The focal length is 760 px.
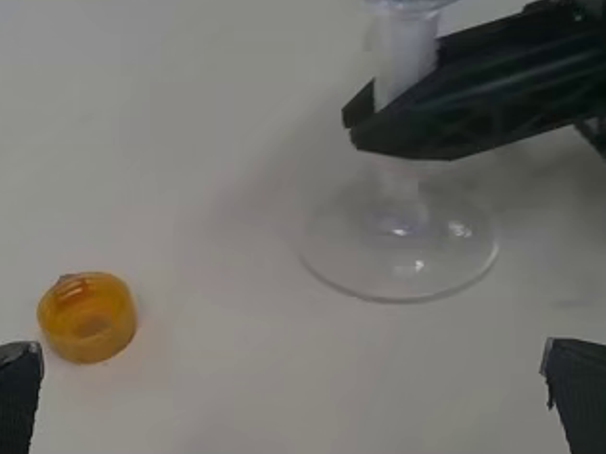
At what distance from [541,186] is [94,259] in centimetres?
16.3

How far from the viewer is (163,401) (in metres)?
0.211

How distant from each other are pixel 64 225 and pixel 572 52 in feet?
0.589

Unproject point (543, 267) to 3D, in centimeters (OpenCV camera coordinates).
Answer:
(7.6, 1.3, 24.8)

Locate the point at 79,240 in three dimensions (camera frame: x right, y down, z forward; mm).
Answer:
(-81, 5, 270)

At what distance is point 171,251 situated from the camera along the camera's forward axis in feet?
0.866

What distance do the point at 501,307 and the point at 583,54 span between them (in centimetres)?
7.5

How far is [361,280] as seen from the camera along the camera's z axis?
24.6 centimetres

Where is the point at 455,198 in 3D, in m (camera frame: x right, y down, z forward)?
(0.054, -0.010, 0.281)

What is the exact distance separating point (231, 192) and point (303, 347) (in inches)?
3.41

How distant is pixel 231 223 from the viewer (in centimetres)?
27.6

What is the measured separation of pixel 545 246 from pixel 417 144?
6.2 centimetres

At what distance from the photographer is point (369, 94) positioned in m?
0.243

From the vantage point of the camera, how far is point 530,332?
226 millimetres

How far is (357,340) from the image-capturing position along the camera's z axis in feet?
0.745

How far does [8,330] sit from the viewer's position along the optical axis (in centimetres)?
23.5

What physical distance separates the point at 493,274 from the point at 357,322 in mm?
48

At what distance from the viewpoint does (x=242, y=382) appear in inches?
8.49
